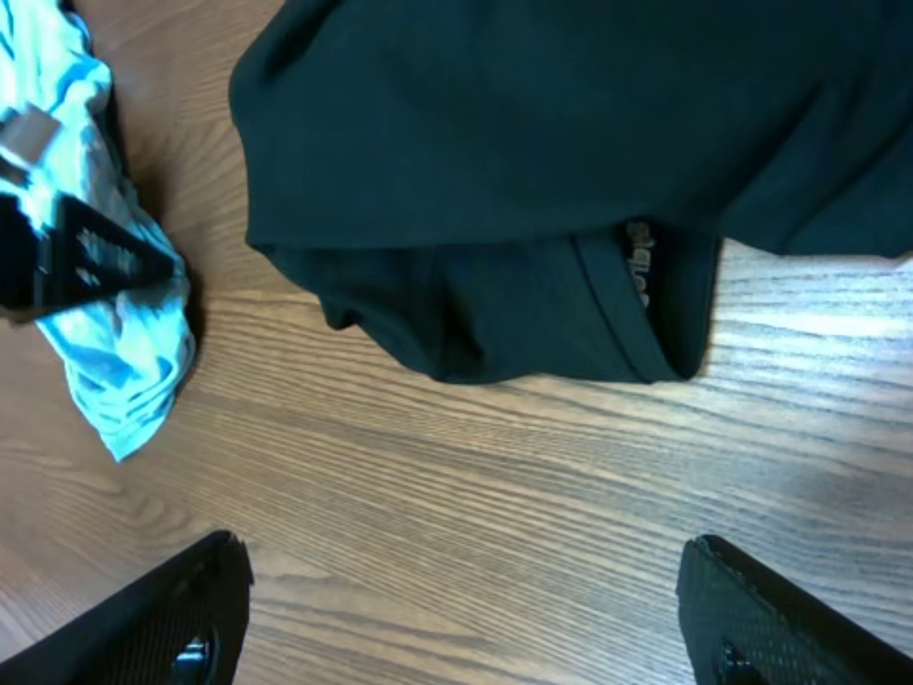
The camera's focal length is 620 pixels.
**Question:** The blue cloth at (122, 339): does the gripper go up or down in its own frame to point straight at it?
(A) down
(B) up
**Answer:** A

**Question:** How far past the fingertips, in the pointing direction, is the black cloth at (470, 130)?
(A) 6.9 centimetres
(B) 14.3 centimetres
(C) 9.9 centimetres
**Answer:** B

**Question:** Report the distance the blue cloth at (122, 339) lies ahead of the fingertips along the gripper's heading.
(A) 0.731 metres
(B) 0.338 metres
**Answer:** B

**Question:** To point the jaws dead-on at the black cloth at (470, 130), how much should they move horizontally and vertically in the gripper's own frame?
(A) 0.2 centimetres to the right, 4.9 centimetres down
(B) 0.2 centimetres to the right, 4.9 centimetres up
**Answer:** B

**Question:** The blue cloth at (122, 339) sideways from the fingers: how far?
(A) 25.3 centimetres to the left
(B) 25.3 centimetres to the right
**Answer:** A

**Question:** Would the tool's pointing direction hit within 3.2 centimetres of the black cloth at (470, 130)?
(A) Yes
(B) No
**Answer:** B

